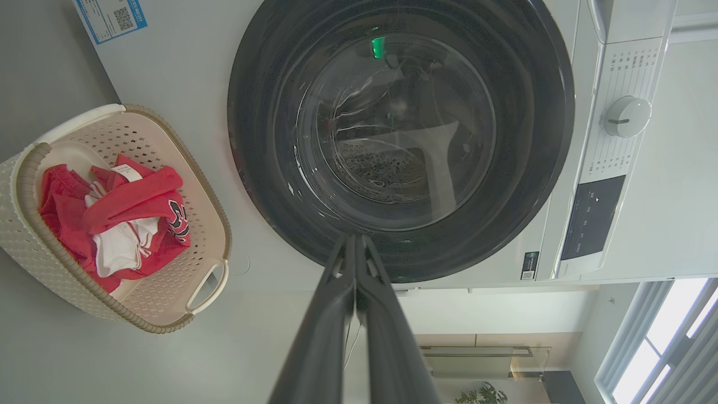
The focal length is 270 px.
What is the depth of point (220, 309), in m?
0.710
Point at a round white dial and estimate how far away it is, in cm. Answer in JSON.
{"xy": [627, 115], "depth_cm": 39.3}
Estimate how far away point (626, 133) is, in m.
0.404
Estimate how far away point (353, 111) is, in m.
0.432
